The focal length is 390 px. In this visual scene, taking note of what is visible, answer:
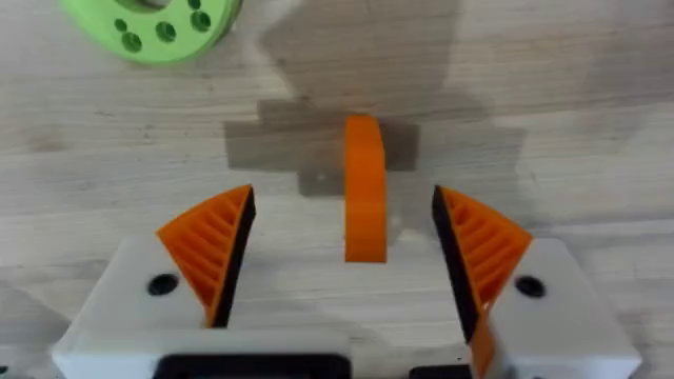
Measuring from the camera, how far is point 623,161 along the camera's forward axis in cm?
25.7

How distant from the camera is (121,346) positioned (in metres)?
0.120

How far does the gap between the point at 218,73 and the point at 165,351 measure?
16.1 cm

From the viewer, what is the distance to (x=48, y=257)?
294 millimetres

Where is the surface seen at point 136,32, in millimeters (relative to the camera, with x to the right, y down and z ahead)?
(-103, -77, 194)

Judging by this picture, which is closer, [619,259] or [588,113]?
[588,113]

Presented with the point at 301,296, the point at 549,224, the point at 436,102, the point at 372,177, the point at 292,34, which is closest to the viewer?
the point at 372,177

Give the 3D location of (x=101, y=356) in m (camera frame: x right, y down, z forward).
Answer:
(-0.075, 0.054, 0.120)

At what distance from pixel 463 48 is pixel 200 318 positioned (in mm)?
193

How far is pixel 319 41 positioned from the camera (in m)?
0.217

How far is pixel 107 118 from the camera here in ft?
0.782

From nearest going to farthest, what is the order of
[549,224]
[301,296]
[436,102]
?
1. [436,102]
2. [549,224]
3. [301,296]

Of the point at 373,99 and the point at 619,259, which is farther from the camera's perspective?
the point at 619,259

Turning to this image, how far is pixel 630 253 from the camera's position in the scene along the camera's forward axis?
0.974 feet

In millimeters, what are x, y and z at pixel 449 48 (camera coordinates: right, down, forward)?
(62, -77, 220)

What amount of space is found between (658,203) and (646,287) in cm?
8.6

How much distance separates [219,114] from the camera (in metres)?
0.238

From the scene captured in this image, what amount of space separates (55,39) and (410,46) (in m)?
0.199

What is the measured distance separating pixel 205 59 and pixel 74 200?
14.5 cm

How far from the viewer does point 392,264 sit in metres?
0.301

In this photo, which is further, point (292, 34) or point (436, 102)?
point (436, 102)

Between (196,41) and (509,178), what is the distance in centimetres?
21.2

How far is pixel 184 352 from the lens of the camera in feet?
0.365
